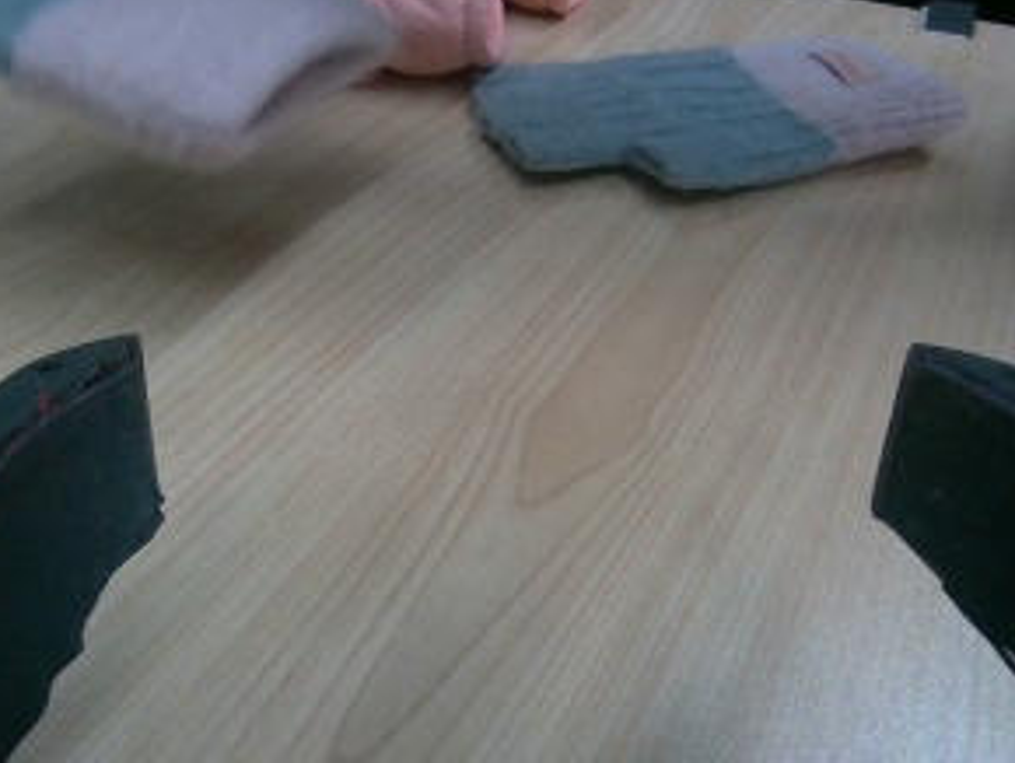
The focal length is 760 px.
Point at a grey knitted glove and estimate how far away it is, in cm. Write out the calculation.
Pixel: (736, 117)
Edge pixels: (491, 139), (961, 95)
Apparent span = √((961 - 491)² + (139 - 95)²) = 472 px
Physical span ≈ 16.7 cm
Depth = focal length × physical span / apparent span = 760 × 16.7 / 472 = 26.9 cm
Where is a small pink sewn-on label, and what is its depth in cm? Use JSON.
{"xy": [848, 68], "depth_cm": 28.3}
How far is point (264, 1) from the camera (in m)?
0.185
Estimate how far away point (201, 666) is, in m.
0.128
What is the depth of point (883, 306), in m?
0.202
